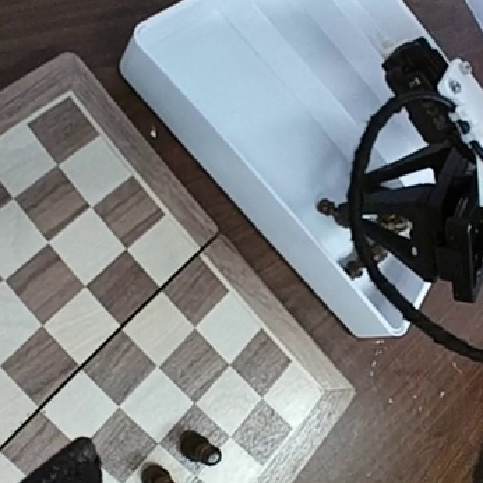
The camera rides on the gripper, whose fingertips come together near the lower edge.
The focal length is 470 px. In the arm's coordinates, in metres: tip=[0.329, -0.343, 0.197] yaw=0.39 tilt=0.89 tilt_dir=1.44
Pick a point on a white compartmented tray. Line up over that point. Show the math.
White compartmented tray: at (260, 67)
Where the gripper would land: (125, 408)
Error right in the picture ≈ 0.081 m
Error up in the picture ≈ 0.246 m
Picture right, in the arm's axes = (cos(yaw), sin(yaw)) = (cos(0.39), sin(0.39)) = (0.925, 0.380)
Picture up, in the arm's axes = (-sin(yaw), cos(yaw)) = (-0.380, 0.925)
Move = error right × picture right + error up × picture up = 0.081 × (0.925, 0.380) + 0.246 × (-0.380, 0.925) = (-0.019, 0.258) m
Goal = tip + move = (0.329, -0.343) + (-0.019, 0.258) = (0.310, -0.085) m
Length of the move = √((-0.019)² + 0.258²) = 0.259 m
Already lined up (within 0.02 m)? 0.259 ≥ 0.02, so no
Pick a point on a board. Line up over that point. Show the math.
Board: at (34, 293)
Where the gripper would land: (125, 408)
Error right in the picture ≈ -0.052 m
Error up in the picture ≈ 0.054 m
Picture right, in the arm's axes = (cos(yaw), sin(yaw)) = (cos(0.39), sin(0.39)) = (0.925, 0.380)
Picture up, in the arm's axes = (-sin(yaw), cos(yaw)) = (-0.380, 0.925)
Move = error right × picture right + error up × picture up = -0.052 × (0.925, 0.380) + 0.054 × (-0.380, 0.925) = (-0.069, 0.030) m
Goal = tip + move = (0.329, -0.343) + (-0.069, 0.030) = (0.260, -0.313) m
Length of the move = √((-0.069)² + 0.030²) = 0.075 m
Already lined up (within 0.02 m)? 0.075 ≥ 0.02, so no
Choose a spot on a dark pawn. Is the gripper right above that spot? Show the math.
Dark pawn: at (197, 450)
Where the gripper would land: (125, 408)
Error right in the picture ≈ 0.035 m
Error up in the picture ≈ -0.020 m
Picture right, in the arm's axes = (cos(yaw), sin(yaw)) = (cos(0.39), sin(0.39)) = (0.925, 0.380)
Picture up, in the arm's axes = (-sin(yaw), cos(yaw)) = (-0.380, 0.925)
Move = error right × picture right + error up × picture up = 0.035 × (0.925, 0.380) + (-0.020) × (-0.380, 0.925) = (0.040, -0.005) m
Goal = tip + move = (0.329, -0.343) + (0.040, -0.005) = (0.369, -0.348) m
Length of the move = √(0.040² + (-0.005)²) = 0.040 m
Lined up (within 0.02 m)? 0.040 ≥ 0.02, so no
